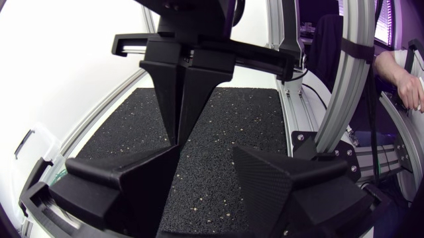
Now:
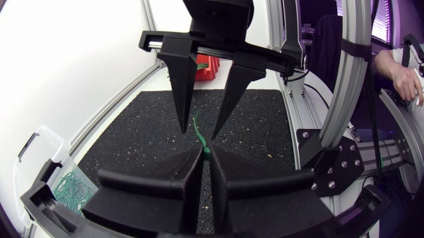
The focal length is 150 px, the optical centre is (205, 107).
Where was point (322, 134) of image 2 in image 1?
[319, 137]
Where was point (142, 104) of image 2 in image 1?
[137, 101]
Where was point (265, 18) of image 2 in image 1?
[265, 16]
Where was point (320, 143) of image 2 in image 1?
[315, 147]
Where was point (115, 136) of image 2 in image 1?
[109, 133]
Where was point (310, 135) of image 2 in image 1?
[305, 138]
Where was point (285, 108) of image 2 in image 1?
[281, 108]
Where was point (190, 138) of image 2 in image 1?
hidden
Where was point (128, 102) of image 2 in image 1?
[124, 98]
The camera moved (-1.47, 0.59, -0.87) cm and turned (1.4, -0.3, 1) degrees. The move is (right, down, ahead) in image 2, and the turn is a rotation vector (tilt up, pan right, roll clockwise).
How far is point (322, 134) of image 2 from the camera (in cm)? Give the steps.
In image 1: (319, 137)
Lens distortion: too large to triangulate
Depth ≈ 18.5 cm
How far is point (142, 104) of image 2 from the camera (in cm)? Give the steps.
In image 1: (137, 101)
Lens distortion: too large to triangulate
Depth ≈ 55.5 cm
